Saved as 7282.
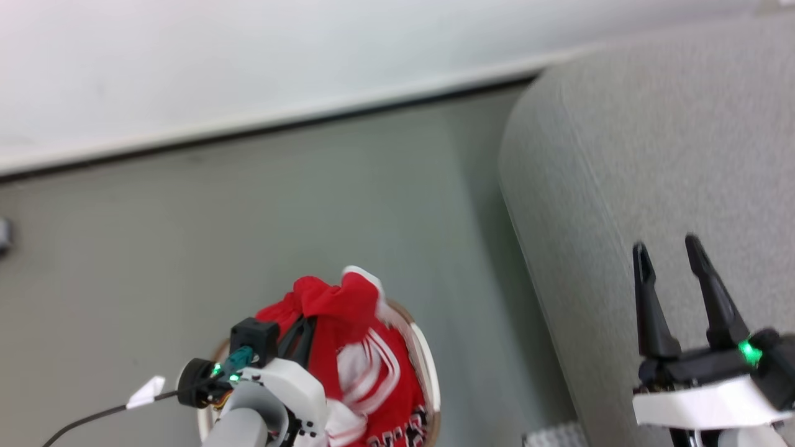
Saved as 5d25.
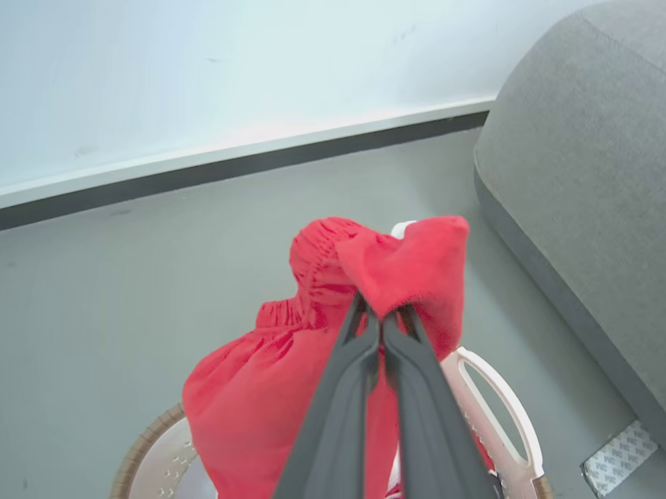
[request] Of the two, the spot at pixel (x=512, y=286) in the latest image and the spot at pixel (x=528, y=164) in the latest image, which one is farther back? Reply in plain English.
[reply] The spot at pixel (x=512, y=286) in the latest image, by depth.
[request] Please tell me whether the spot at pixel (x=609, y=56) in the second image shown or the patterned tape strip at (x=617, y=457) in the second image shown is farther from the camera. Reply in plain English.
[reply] My answer is the patterned tape strip at (x=617, y=457) in the second image shown.
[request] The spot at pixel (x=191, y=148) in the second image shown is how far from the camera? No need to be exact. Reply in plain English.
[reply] The depth is 576 millimeters.
